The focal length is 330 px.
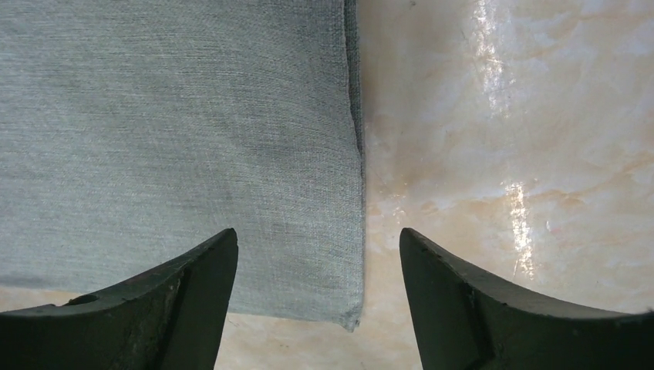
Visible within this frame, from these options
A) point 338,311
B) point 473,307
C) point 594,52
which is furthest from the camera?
point 338,311

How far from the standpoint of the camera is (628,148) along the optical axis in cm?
13.4

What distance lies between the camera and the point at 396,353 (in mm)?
270

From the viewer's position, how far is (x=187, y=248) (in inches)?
8.55

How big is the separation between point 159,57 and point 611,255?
0.779ft

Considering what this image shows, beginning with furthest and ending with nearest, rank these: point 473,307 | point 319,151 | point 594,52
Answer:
point 319,151 > point 594,52 > point 473,307

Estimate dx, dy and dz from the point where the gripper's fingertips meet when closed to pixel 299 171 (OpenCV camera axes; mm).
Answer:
(-10, -28, 16)

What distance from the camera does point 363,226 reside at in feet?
0.600

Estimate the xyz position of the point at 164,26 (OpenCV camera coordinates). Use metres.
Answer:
(-0.063, -0.062, 0.128)

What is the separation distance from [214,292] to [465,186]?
0.119 m

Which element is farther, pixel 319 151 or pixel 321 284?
pixel 321 284

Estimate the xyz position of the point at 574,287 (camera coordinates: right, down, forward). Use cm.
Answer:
(14.3, 5.8, 19.1)

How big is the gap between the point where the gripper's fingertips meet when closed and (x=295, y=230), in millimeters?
46

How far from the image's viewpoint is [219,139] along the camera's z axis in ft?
0.522

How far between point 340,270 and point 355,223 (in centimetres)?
4.3

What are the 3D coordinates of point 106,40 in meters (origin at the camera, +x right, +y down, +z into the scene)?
(-0.091, -0.060, 0.135)

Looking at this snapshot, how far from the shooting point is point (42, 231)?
22.8cm

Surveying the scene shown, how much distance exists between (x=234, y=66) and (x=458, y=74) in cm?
8.8

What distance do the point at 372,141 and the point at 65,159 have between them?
0.167 meters

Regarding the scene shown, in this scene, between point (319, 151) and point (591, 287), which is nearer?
point (319, 151)

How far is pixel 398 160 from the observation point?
154 millimetres

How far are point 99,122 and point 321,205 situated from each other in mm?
118

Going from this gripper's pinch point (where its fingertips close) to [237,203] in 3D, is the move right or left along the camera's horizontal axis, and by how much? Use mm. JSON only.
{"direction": "left", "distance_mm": 46}

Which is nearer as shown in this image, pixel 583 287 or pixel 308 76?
pixel 308 76

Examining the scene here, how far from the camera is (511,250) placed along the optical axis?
179mm

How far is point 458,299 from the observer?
8.4 centimetres

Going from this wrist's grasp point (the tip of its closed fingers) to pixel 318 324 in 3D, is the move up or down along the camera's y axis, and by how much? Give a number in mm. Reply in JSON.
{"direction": "down", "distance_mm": 86}
